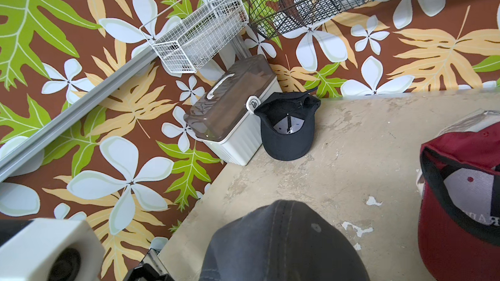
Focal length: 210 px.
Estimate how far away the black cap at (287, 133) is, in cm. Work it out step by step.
True size ≈ 21.1 cm
Opposite edges: (287, 93), (288, 160)
Size in pixels = √((288 − 287)² + (160 − 93)²) = 67 px
Distance = focal length × true size ÷ size in pixels = 210 × 21.1 ÷ 67 = 66.1 cm
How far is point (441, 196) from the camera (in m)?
0.300
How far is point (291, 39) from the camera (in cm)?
70.2
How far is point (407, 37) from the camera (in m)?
0.517
